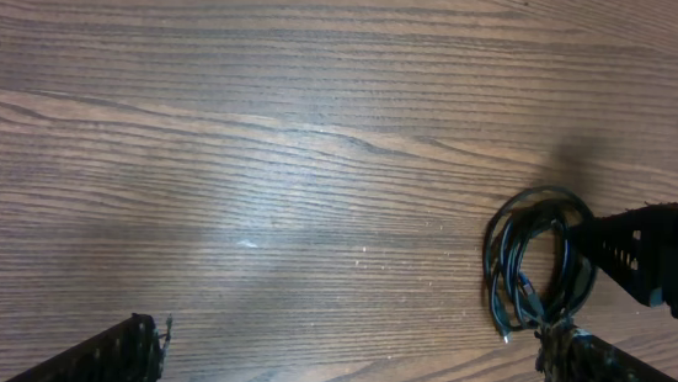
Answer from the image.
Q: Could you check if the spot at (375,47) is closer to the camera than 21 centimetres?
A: no
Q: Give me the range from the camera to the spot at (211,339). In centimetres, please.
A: 25
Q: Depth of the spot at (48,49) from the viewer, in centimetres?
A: 23
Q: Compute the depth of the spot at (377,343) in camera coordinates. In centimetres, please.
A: 28
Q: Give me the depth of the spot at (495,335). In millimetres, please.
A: 310
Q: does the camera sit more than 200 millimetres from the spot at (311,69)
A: yes
